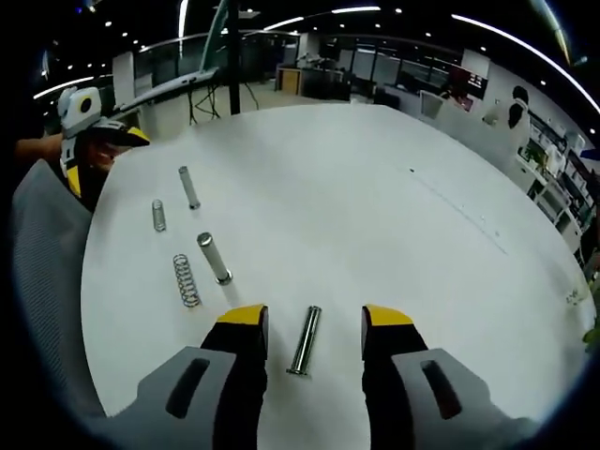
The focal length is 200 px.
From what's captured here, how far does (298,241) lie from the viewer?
20.8cm

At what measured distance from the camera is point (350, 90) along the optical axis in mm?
3825

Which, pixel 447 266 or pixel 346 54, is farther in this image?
pixel 346 54

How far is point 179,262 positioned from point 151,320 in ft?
0.230

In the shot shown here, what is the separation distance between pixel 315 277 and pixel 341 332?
0.188 feet

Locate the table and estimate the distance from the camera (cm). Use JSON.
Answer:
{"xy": [375, 187], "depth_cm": 29.4}

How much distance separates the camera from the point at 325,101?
3.905m

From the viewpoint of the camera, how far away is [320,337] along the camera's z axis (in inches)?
5.46

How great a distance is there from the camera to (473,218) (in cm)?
27.0

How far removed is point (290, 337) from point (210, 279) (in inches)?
3.53

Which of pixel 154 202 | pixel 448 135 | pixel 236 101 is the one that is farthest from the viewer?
pixel 448 135

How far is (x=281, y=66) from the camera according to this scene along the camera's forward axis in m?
3.881

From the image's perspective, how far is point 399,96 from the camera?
3286 mm

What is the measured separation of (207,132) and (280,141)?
0.210 m

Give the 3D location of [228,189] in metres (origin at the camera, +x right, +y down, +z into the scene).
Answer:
(-0.111, -0.046, 0.262)

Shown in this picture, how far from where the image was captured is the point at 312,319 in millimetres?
144

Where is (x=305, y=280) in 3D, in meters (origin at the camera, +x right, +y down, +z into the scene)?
(-0.002, 0.053, 0.176)

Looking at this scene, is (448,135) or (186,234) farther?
(448,135)
